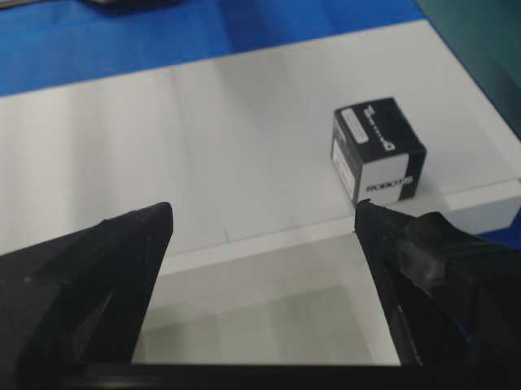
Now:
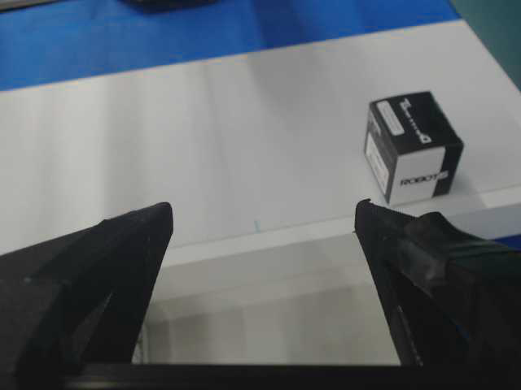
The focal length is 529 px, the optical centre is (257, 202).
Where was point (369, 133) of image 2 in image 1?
[335, 140]
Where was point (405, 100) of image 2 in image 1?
[369, 107]
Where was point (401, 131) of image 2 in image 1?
[365, 138]
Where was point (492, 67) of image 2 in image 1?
[454, 69]
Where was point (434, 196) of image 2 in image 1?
[400, 200]
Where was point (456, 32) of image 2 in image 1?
[419, 32]
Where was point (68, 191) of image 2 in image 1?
[36, 205]
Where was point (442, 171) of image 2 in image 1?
[407, 176]
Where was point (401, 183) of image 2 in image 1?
[367, 189]
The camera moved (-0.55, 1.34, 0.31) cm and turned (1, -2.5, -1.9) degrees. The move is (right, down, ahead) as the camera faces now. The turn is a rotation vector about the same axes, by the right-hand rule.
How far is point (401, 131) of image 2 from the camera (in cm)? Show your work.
Same point in image 1: (365, 138)
Lens distortion: small
Without the rotation = (365, 138) rotated by (-1, 2.5, 1.9) degrees = (391, 151)
Parallax in y = 151 - 131 = 20 px
Pixels from centre = 151 - 202 = -51 px
Depth = (focal length * move down - pixels from centre * move ahead) / parallax = (529 * 1.34 - (-51) * 0.31) / 20 = (708.86 - (-15.81)) / 20 = 724.67 / 20 = 36.2 cm
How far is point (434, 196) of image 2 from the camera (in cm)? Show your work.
Same point in image 1: (400, 200)
Lens distortion: small
Without the rotation = (400, 200) rotated by (-1, 2.5, 1.9) degrees = (425, 214)
Parallax in y = 214 - 196 = 18 px
Pixels from centre = 214 - 202 = 12 px
Depth = (focal length * move down - pixels from centre * move ahead) / parallax = (529 * 1.34 - 12 * 0.31) / 18 = (708.86 - 3.72) / 18 = 705.14 / 18 = 39.2 cm
